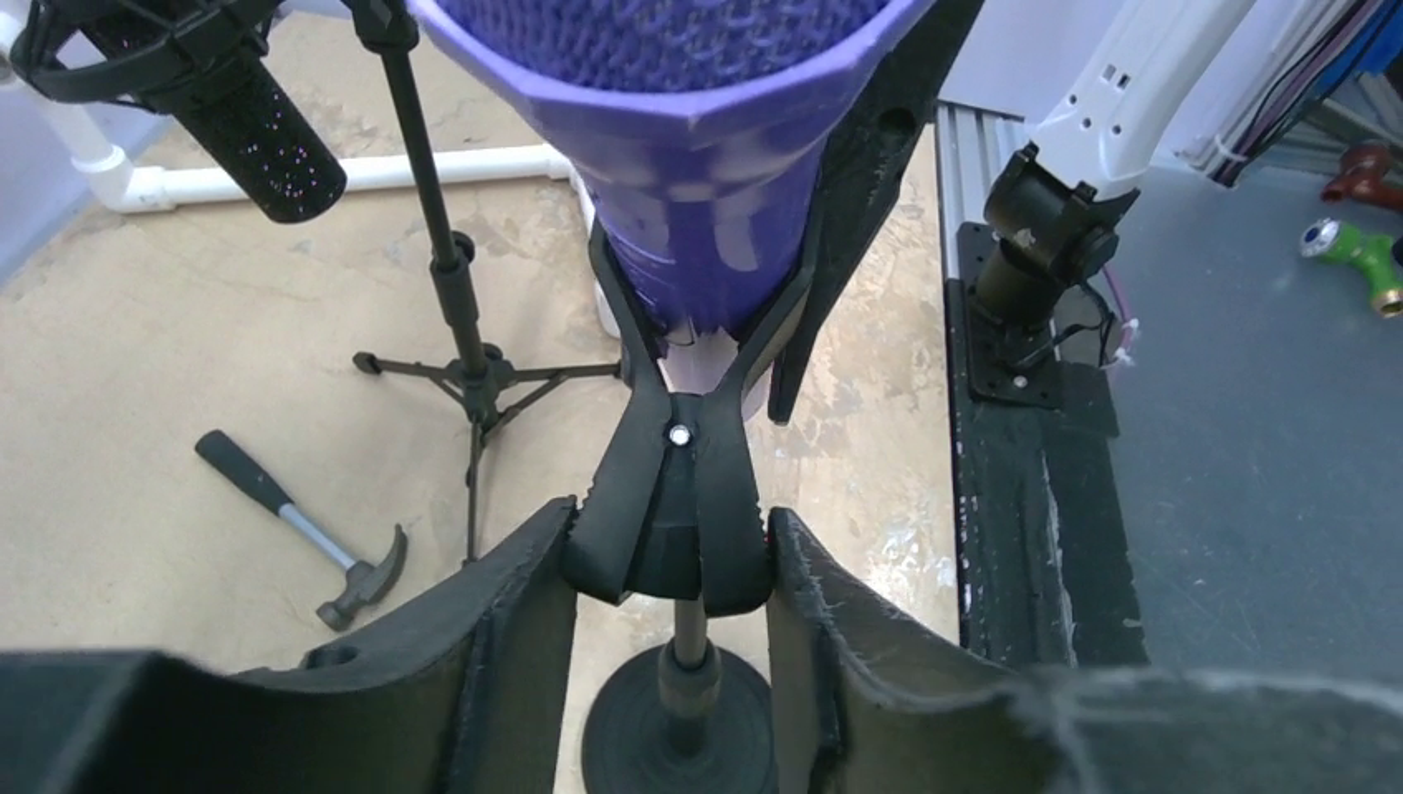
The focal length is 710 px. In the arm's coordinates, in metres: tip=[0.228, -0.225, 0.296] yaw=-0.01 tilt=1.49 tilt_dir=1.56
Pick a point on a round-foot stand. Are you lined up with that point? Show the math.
Round-foot stand: pixel (656, 751)
Going straight down, the gripper lands at: (674, 519)
Offset right in the picture: about -0.004 m
Offset up in the picture: about 0.007 m (measured in the arm's xy plane; from this camera angle, the point appears below the landing spot)
Picture right, in the arm's axes = (cos(yaw), sin(yaw)) = (cos(-0.01), sin(-0.01)) = (1.000, -0.010)
Picture up, in the arm's axes = (-sin(yaw), cos(yaw)) = (0.010, 1.000)
Move = offset right * picture right + offset up * picture up = -0.004 * (1.000, -0.010) + 0.007 * (0.010, 1.000) = (-0.004, 0.007) m
New position = tip + move = (0.228, -0.225) + (-0.004, 0.007) = (0.224, -0.218) m
Distance to move = sqrt((-0.004)^2 + 0.007^2) = 0.008 m
Lined up (within 0.02 m)? 0.008 < 0.02, so yes
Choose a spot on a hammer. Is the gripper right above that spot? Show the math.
Hammer: pixel (373, 579)
Going straight down, the gripper lands at: (674, 519)
Offset right in the picture: about -0.169 m
Offset up in the picture: about 0.092 m (measured in the arm's xy plane; from this camera angle, the point appears below the landing spot)
Picture right, in the arm's axes = (cos(yaw), sin(yaw)) = (cos(-0.01), sin(-0.01)) = (1.000, -0.010)
Picture up, in the arm's axes = (-sin(yaw), cos(yaw)) = (0.010, 1.000)
Move = offset right * picture right + offset up * picture up = -0.169 * (1.000, -0.010) + 0.092 * (0.010, 1.000) = (-0.168, 0.094) m
New position = tip + move = (0.228, -0.225) + (-0.168, 0.094) = (0.060, -0.131) m
Distance to move = sqrt((-0.168)^2 + 0.094^2) = 0.193 m
Lined up (within 0.02 m)? 0.193 >= 0.02, so no
